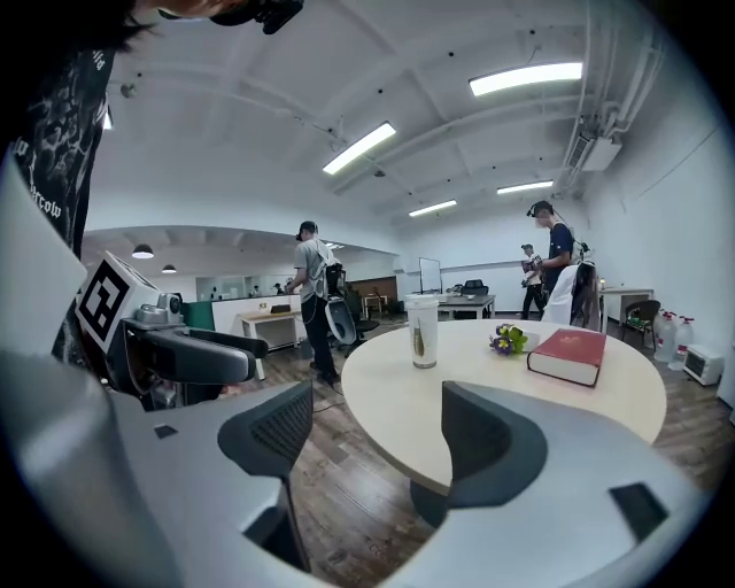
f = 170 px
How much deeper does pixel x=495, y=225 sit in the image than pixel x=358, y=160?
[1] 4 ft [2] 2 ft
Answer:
1
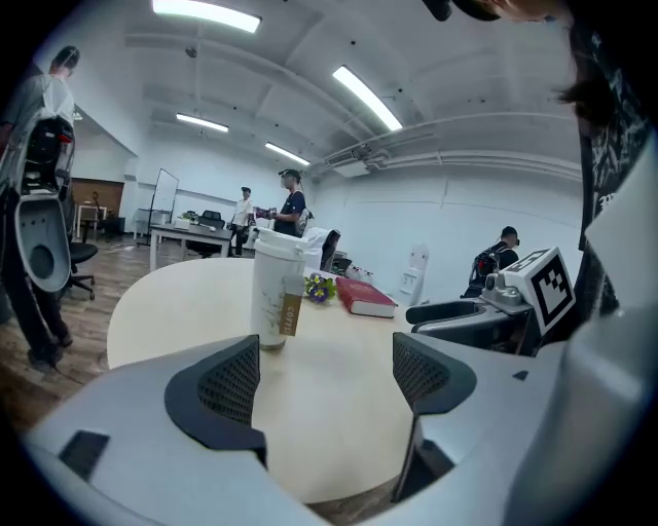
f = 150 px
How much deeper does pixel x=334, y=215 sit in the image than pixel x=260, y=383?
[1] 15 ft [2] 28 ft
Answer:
1
